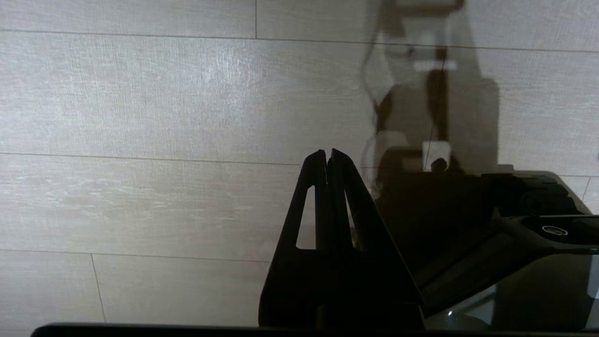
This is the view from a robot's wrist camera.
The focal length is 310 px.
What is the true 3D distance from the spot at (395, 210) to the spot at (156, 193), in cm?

Estimated: 42.5 cm.

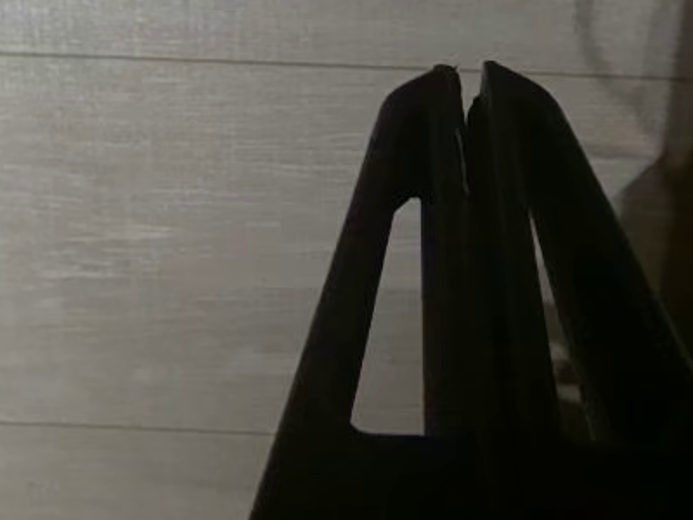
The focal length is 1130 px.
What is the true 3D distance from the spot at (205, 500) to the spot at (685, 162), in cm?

Estimated: 29.5 cm.

